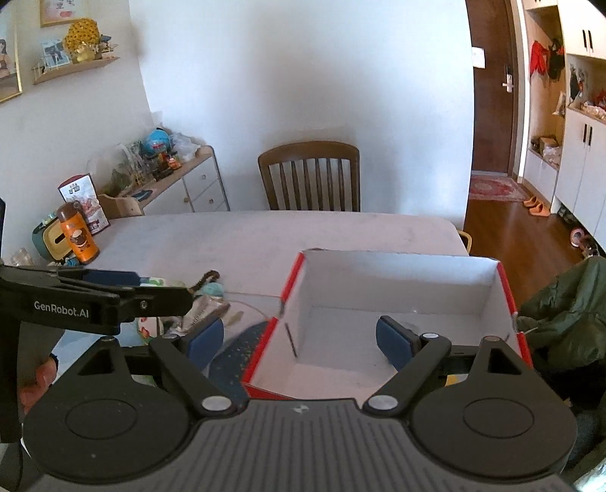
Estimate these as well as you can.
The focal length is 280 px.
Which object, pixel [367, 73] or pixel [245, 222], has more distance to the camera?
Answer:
Of the pair pixel [367, 73] and pixel [245, 222], the one farther out is pixel [367, 73].
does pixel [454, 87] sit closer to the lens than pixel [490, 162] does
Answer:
Yes.
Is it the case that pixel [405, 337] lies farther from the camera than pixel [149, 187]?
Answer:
No.
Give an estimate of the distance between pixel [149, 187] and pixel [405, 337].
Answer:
Taking depth into account, pixel [149, 187] and pixel [405, 337] are 121.2cm apart.
